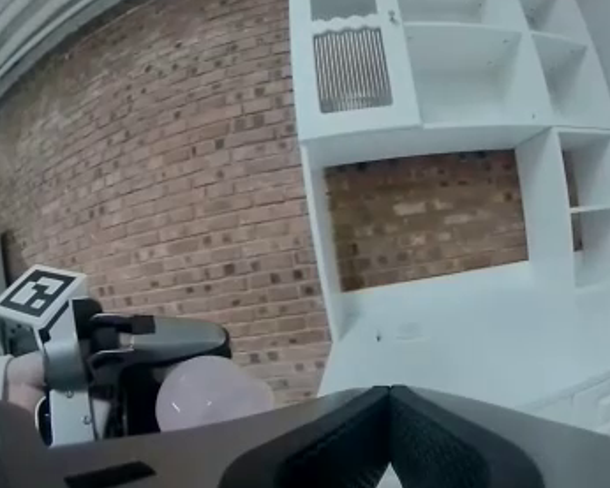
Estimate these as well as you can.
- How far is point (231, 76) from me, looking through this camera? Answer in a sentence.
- The camera is separated from point (231, 76) by 1.018 m.
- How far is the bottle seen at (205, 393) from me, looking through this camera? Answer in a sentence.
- The camera is separated from the bottle seen at (205, 393) by 0.164 m.
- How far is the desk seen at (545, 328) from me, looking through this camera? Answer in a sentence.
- The camera is separated from the desk seen at (545, 328) by 0.392 m.
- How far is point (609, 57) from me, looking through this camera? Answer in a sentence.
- The camera is separated from point (609, 57) by 0.376 m.
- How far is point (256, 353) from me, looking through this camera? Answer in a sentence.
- The camera is separated from point (256, 353) by 1.038 m.
